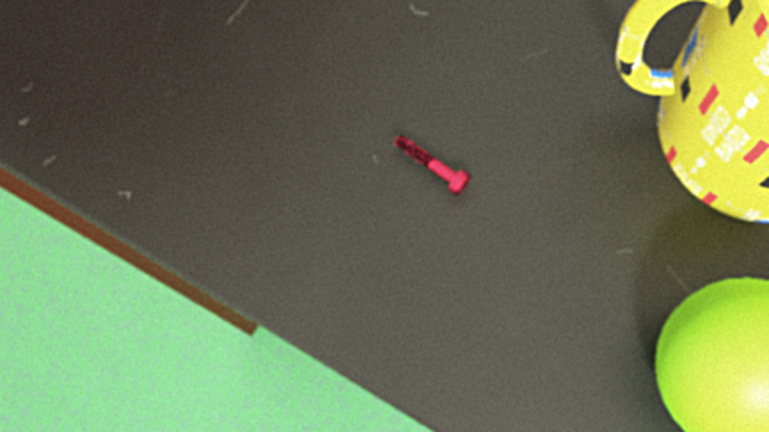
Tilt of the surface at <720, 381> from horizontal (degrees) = 37
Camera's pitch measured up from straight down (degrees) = 17
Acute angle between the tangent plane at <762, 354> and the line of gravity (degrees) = 81
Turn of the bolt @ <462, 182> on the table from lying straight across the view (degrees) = 38
